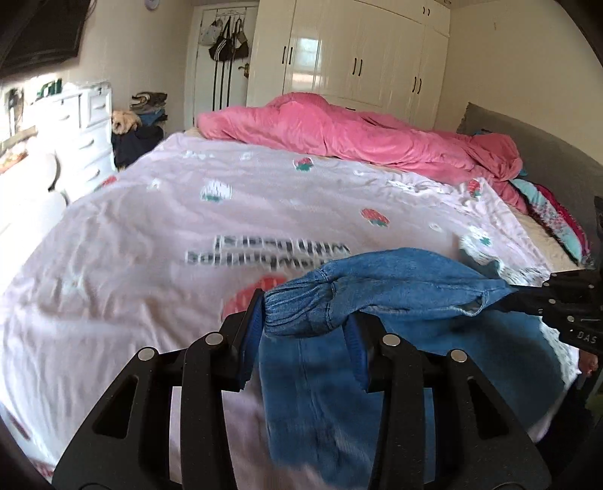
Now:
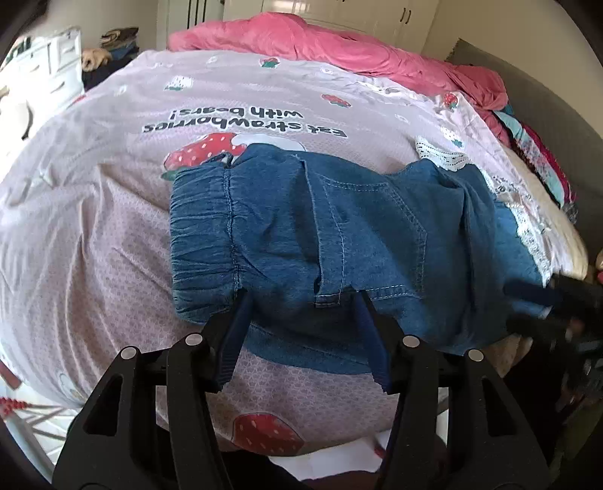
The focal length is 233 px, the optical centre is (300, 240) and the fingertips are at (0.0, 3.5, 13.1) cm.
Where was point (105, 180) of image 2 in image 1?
[158, 331]
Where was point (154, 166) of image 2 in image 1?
[211, 321]
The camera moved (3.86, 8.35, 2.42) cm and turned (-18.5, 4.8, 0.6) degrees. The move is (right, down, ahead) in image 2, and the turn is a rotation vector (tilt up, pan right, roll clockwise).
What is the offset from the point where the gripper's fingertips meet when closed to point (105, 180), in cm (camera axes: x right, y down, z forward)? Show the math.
In image 1: (158, 331)
Lens distortion: too large to triangulate
Estimated depth ≈ 15.2 cm
Right of the camera ≈ -18.1 cm
Down from the camera ≈ -5.5 cm
From the fingertips = (right, down, depth) - fingertips = (-18.1, -5.5, 15.2) - (0.0, 3.5, 13.1) = (-18.1, -9.0, 2.1) cm
Would the fingertips close on that exact spot? no
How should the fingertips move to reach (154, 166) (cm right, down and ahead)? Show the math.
In image 1: (211, 321)
Lens distortion: too large to triangulate
Estimated depth ≈ 18.3 cm
Right of the camera ≈ -14.1 cm
Down from the camera ≈ -7.0 cm
From the fingertips = (right, down, depth) - fingertips = (-14.1, -7.0, 18.3) - (0.0, 3.5, 13.1) = (-14.1, -10.5, 5.2) cm
Would the fingertips close on that exact spot? no
